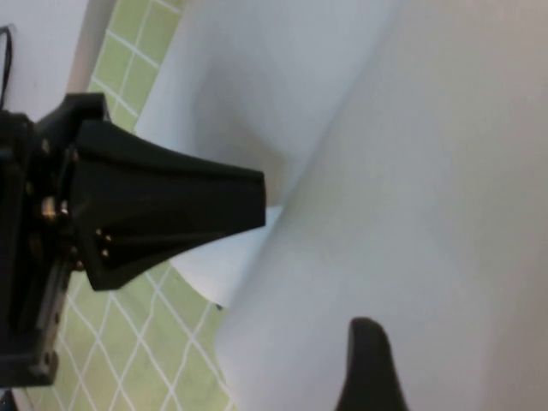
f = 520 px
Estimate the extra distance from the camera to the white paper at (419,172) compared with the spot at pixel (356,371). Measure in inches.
3.8in

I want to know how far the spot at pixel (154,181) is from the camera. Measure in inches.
7.5in

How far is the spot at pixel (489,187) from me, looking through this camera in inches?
6.7in

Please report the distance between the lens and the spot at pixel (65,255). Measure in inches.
7.6in

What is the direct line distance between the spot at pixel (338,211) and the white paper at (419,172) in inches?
1.5in

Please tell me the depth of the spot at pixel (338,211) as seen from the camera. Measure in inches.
8.4in

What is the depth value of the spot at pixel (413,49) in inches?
7.7in

